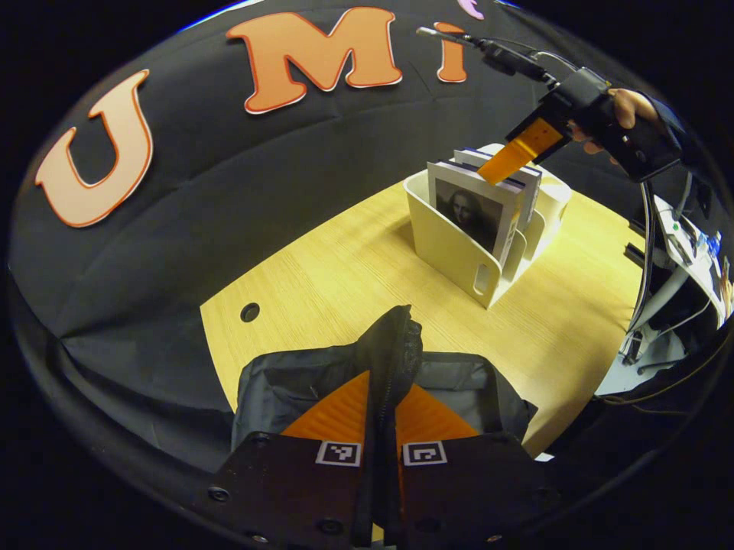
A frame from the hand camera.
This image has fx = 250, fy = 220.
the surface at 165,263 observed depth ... 42.5 centimeters.
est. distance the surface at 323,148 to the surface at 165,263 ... 47.2 centimeters.
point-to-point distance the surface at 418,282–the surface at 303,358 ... 28.1 centimeters.
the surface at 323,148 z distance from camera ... 48.2 centimeters.
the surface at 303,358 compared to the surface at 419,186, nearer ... The surface at 303,358.
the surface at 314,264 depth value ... 58.5 centimeters.
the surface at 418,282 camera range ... 49.3 centimeters.
